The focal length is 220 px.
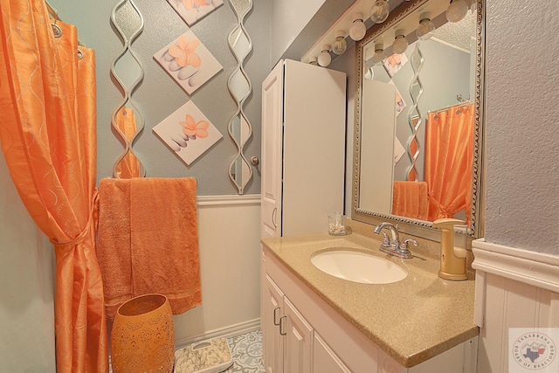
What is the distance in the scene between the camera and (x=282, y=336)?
96 centimetres

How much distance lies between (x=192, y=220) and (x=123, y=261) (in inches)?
16.6

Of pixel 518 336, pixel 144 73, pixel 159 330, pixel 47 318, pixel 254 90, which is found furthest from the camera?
pixel 254 90

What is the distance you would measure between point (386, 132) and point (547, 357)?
2.88ft

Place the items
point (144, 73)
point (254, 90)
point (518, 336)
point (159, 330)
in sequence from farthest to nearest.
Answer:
point (254, 90), point (144, 73), point (159, 330), point (518, 336)

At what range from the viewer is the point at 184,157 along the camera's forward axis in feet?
4.66

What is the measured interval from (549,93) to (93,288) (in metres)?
1.70

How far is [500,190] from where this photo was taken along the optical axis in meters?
0.47

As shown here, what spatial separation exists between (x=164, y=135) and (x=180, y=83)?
0.35 m

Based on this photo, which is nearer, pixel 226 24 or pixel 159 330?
pixel 159 330

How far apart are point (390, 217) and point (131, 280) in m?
1.45

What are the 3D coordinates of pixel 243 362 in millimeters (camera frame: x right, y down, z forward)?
(-219, 1060, 1346)

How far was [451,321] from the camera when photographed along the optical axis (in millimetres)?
521

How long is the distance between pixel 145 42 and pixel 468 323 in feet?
6.16

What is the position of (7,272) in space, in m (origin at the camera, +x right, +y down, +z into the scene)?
(-0.92, 0.29, 0.76)

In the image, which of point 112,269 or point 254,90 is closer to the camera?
point 112,269

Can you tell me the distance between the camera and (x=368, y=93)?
1172 millimetres

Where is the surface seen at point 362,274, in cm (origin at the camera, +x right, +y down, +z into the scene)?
(36, 38, 97)

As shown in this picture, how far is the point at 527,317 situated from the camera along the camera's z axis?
1.42 ft

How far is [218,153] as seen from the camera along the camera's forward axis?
4.94 ft

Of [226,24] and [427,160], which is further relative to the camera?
[226,24]

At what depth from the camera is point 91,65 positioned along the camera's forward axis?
1.15 metres

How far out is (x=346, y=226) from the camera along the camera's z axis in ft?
4.28
